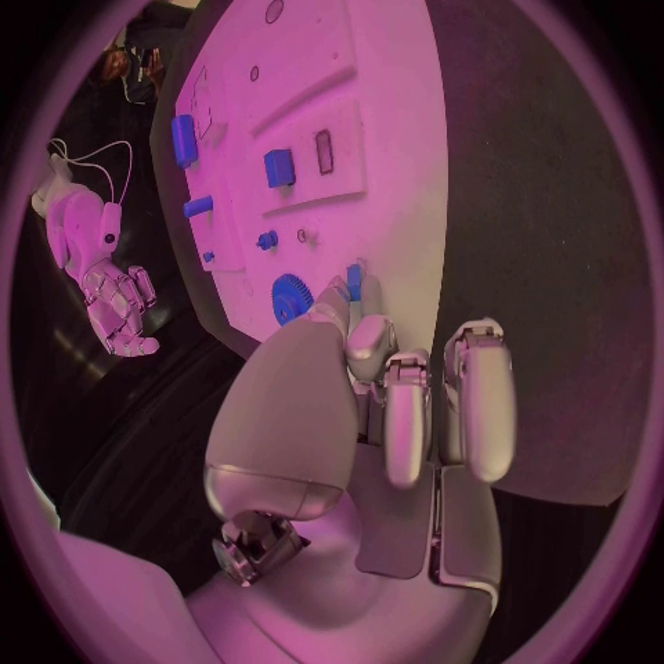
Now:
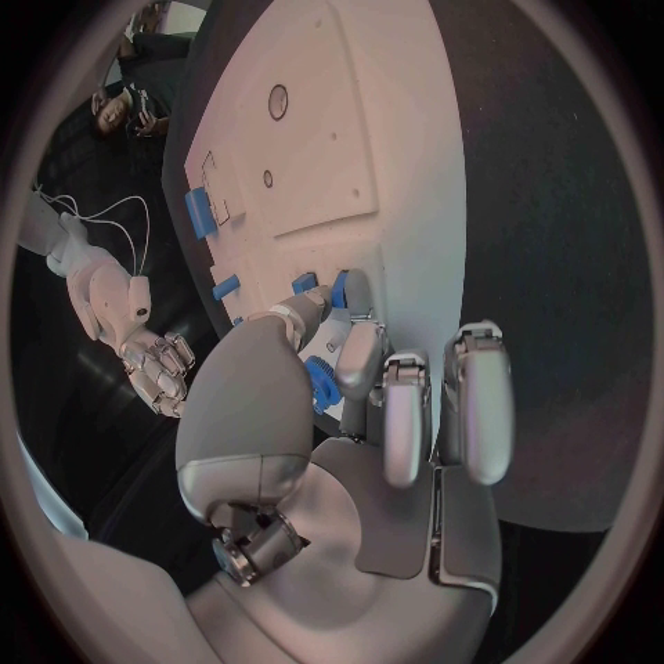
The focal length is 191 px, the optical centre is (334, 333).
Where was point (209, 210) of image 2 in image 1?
[193, 133]
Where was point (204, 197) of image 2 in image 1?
[189, 121]
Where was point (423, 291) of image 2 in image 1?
[408, 140]
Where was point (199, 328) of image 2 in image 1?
[177, 303]
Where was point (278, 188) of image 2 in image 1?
[263, 78]
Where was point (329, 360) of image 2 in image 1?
[301, 273]
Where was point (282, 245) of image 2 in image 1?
[260, 140]
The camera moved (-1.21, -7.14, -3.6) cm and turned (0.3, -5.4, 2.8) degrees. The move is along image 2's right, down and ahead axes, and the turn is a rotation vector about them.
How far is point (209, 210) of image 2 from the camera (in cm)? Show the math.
Same point in image 1: (193, 133)
Lens distortion: too large to triangulate
Depth by eye ≈ 22.4 cm
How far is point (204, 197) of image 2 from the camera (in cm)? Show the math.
Same point in image 1: (189, 121)
Lens distortion: too large to triangulate
Depth by eye ≈ 21.2 cm
